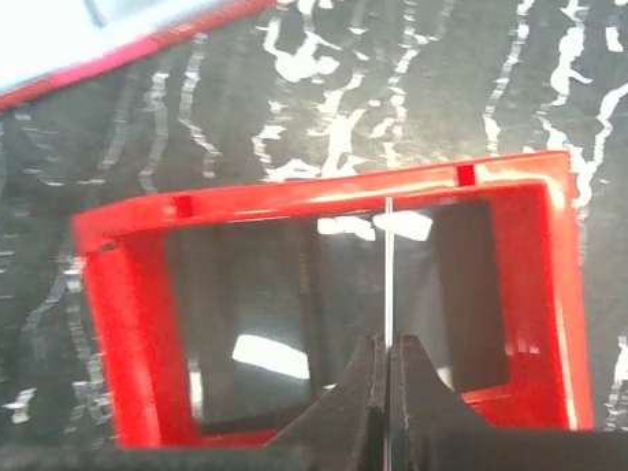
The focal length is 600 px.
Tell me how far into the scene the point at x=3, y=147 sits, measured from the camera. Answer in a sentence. The point at x=3, y=147 appears at a camera distance of 273 mm.
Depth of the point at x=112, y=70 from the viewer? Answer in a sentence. The distance between the lens and the point at x=112, y=70 is 268 mm.
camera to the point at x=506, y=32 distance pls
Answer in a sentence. From where the picture was taken, the point at x=506, y=32 is about 259 mm away.
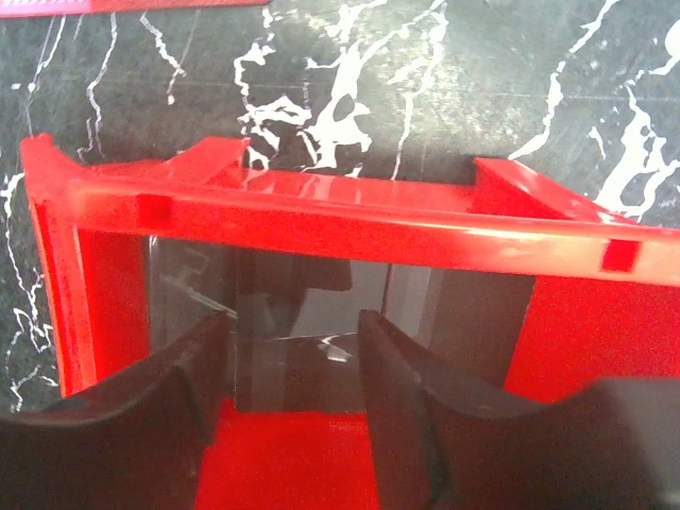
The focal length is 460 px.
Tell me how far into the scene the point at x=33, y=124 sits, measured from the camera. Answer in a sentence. The point at x=33, y=124 appears at a camera distance of 151 mm.
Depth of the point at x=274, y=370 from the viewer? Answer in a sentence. The distance between the lens and the point at x=274, y=370 is 188 mm.
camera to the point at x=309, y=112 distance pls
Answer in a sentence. From where the picture was taken, the point at x=309, y=112 is about 155 mm away.
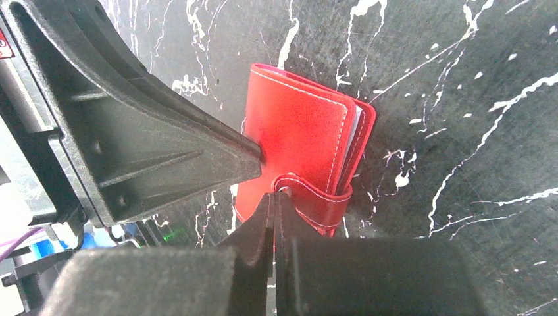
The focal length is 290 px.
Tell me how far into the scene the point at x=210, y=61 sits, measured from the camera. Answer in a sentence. The point at x=210, y=61 appears at a camera distance of 211 mm.
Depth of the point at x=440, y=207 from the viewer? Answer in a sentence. The distance between the lens and the point at x=440, y=207 is 124 mm.
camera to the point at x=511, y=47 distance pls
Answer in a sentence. From where the picture was taken, the point at x=511, y=47 is about 96 mm away.
